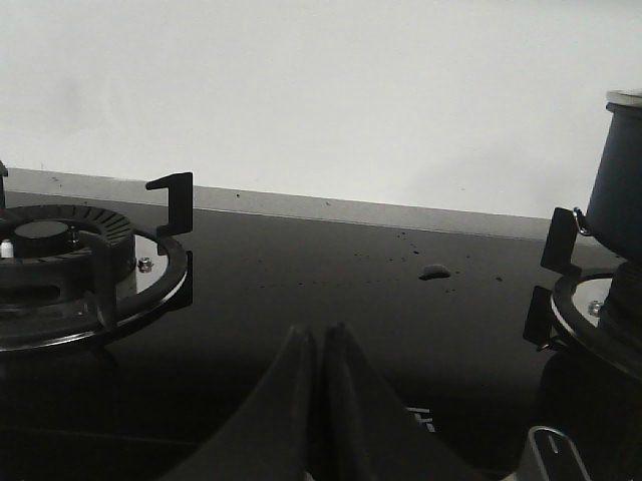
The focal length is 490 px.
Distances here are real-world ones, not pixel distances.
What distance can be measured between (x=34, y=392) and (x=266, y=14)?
1.346ft

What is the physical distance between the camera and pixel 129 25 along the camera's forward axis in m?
0.522

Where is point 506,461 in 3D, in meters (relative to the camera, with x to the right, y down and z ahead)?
(0.082, 0.107, 0.222)

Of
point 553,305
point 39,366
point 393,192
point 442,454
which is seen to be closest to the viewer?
point 442,454

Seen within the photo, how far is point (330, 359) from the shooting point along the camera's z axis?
99 millimetres

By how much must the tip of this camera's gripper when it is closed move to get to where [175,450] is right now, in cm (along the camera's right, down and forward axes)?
(-6.3, 6.6, 9.8)

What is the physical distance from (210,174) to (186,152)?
0.036 m

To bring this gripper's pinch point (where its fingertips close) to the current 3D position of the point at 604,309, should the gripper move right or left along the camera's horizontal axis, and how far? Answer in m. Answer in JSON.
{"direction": "right", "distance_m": 0.189}

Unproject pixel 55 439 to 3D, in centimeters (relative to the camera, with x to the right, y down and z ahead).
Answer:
(-11.4, 9.4, 21.4)

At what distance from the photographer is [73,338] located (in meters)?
0.278

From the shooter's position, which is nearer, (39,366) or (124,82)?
(39,366)

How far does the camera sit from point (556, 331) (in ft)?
1.094

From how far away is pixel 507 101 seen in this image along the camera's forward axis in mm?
538

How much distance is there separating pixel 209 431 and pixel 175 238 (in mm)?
199

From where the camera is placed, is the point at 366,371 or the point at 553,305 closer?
the point at 366,371

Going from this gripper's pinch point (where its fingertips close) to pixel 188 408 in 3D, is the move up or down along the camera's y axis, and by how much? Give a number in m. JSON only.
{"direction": "down", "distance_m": 0.057}

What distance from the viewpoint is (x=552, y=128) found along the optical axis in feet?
1.793

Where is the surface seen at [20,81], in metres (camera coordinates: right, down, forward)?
(-0.329, -0.152, 0.545)

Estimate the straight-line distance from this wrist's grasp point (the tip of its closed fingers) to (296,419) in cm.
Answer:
4.2

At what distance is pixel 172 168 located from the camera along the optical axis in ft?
1.885

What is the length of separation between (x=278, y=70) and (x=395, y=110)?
0.135 metres

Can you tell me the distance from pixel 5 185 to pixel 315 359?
0.537 metres

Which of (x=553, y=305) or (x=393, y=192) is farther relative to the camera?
(x=393, y=192)

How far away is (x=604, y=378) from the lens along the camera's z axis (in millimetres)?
288

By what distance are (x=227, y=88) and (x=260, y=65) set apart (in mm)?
44

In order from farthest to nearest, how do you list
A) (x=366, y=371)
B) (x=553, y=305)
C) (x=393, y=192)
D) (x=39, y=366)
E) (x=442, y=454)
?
(x=393, y=192)
(x=553, y=305)
(x=39, y=366)
(x=366, y=371)
(x=442, y=454)

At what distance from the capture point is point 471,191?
22.61 inches
